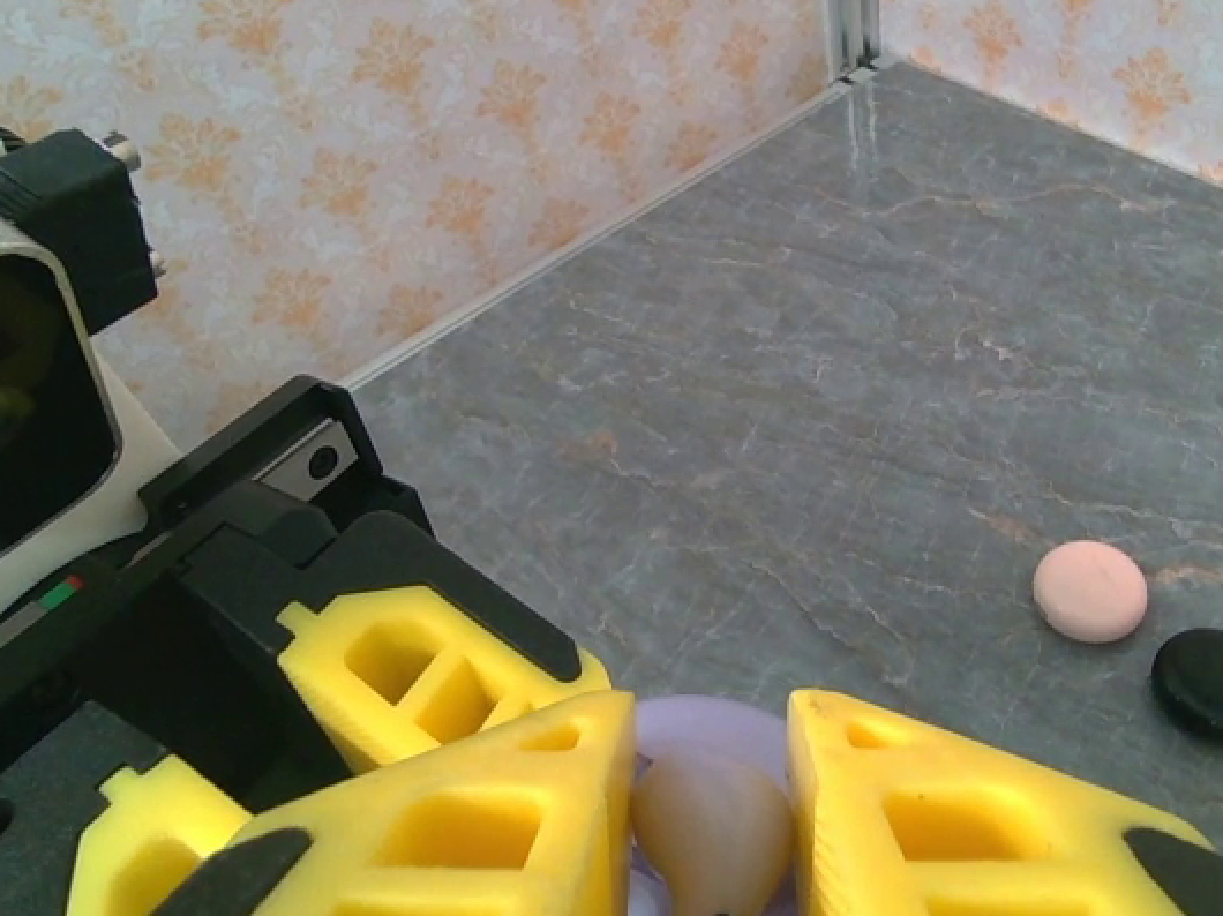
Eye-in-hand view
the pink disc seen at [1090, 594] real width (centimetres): 4.8
